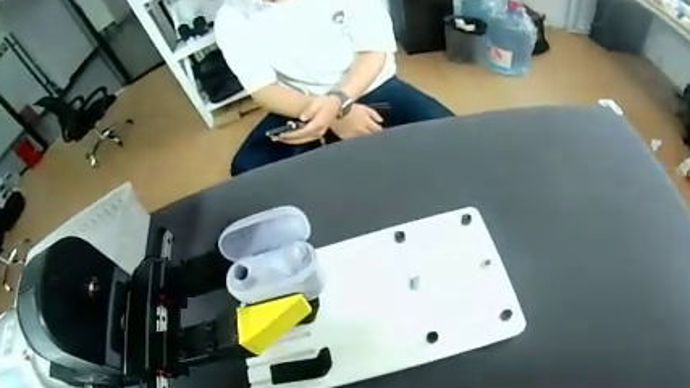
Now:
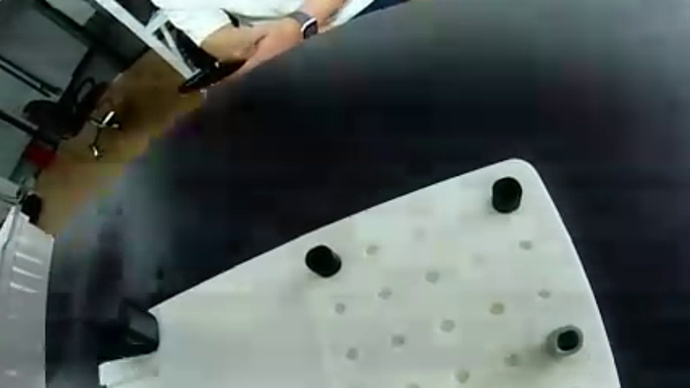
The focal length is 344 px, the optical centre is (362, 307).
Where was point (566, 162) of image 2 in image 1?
[491, 211]
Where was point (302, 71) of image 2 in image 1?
[375, 154]
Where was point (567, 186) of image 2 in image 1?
[490, 219]
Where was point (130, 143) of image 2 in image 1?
[131, 159]
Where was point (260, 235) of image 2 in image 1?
[363, 228]
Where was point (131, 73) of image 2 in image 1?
[134, 90]
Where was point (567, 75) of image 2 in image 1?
[499, 173]
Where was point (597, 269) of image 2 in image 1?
[500, 247]
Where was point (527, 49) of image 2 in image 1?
[483, 159]
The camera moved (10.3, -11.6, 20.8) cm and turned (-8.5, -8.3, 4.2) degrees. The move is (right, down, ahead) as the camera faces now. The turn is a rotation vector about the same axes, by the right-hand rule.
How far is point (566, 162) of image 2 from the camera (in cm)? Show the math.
Match in image 1: (491, 211)
Lens distortion: too large to triangulate
Depth by eye ≈ 12.7 cm
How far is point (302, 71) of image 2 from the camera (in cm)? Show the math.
Match in image 1: (375, 154)
Lens distortion: too large to triangulate
Depth by eye ≈ 19.5 cm
